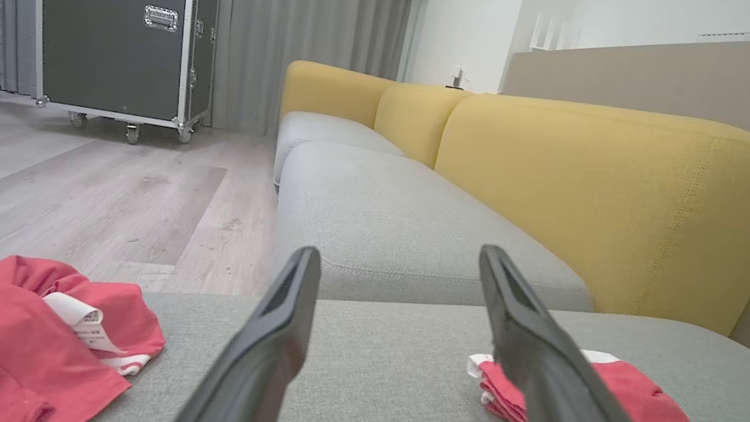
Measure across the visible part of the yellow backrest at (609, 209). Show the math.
Actual span: about 41.5 cm
Edges: (593, 298), (627, 110)
Apparent span = sqrt((627 - 593)^2 + (298 - 110)^2) = 191 px
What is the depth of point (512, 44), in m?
1.845
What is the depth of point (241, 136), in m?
3.067
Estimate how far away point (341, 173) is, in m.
1.046
